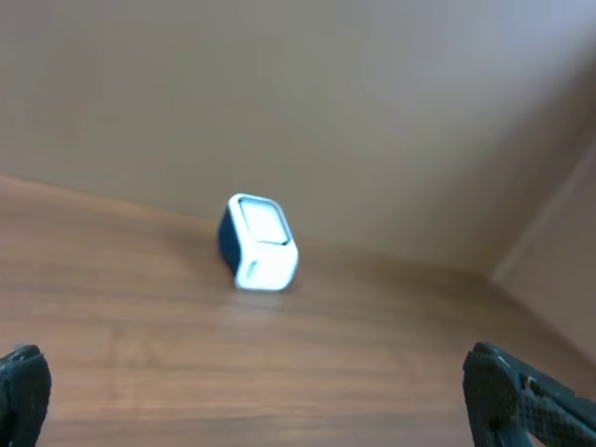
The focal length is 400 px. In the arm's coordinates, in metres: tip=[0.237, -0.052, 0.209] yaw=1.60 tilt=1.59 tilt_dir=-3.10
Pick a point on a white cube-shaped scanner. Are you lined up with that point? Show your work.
White cube-shaped scanner: at (258, 248)
Going straight down, the gripper lands: below the image
Offset right in the image ~ 0.072 m
Offset up in the image ~ 0.398 m
Image right, in the arm's axes = (cos(yaw), sin(yaw)) = (cos(1.60), sin(1.60)) = (-0.029, 1.000)
Image up, in the arm's axes = (-sin(yaw), cos(yaw)) = (-1.000, -0.029)
Move = offset right * image right + offset up * image up = 0.072 * (-0.029, 1.000) + 0.398 * (-1.000, -0.029) = (-0.400, 0.060) m
Target = tip + move = (0.237, -0.052) + (-0.400, 0.060) = (-0.163, 0.008) m
Distance to move = sqrt((-0.400)**2 + 0.060**2) = 0.404 m
Lined up (within 0.02 m)? 0.404 >= 0.02, so no
